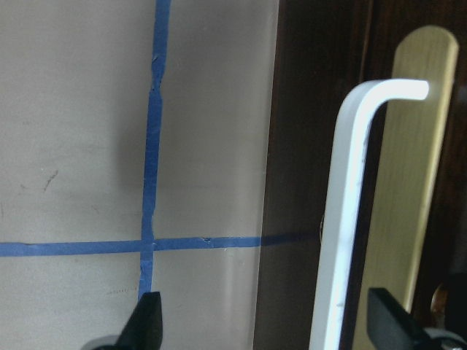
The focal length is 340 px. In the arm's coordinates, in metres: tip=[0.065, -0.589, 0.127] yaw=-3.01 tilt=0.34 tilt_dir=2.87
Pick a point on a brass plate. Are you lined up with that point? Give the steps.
Brass plate: at (412, 183)
Spot straight below the gripper: (201, 209)
Gap right in the image ~ 0.052 m
Gap up in the image ~ 0.059 m
Image right, in the arm's axes = (cos(yaw), sin(yaw)) = (cos(-3.01), sin(-3.01)) = (-0.991, -0.131)
Image up, in the arm's axes = (-sin(yaw), cos(yaw)) = (0.131, -0.991)
Move = gap right * image right + gap up * image up = 0.052 * (-0.991, -0.131) + 0.059 * (0.131, -0.991) = (-0.044, -0.065) m
Goal = tip + move = (0.065, -0.589) + (-0.044, -0.065) = (0.021, -0.654) m
Length of the move = sqrt((-0.044)**2 + (-0.065)**2) = 0.078 m
Lined up (within 0.02 m)? 0.078 >= 0.02, so no
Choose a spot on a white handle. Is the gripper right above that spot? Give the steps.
White handle: at (350, 219)
Spot straight below the gripper: (201, 209)
Gap right in the image ~ 0.029 m
Gap up in the image ~ 0.044 m (measured parallel to the ground, though from here the point appears below the landing spot)
Image right, in the arm's axes = (cos(yaw), sin(yaw)) = (cos(-3.01), sin(-3.01)) = (-0.991, -0.131)
Image up, in the arm's axes = (-sin(yaw), cos(yaw)) = (0.131, -0.991)
Move = gap right * image right + gap up * image up = 0.029 * (-0.991, -0.131) + 0.044 * (0.131, -0.991) = (-0.023, -0.047) m
Goal = tip + move = (0.065, -0.589) + (-0.023, -0.047) = (0.042, -0.636) m
Length of the move = sqrt((-0.023)**2 + (-0.047)**2) = 0.052 m
Lined up (within 0.02 m)? 0.052 >= 0.02, so no
